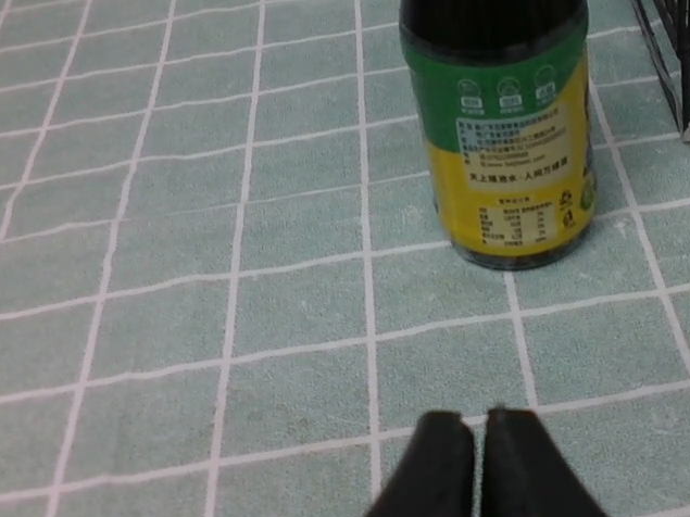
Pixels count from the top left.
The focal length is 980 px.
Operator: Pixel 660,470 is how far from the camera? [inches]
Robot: 10.0in
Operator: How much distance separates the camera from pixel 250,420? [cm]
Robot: 29.7cm
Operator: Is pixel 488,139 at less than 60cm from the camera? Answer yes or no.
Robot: yes
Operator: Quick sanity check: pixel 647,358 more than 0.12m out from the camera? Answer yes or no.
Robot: yes
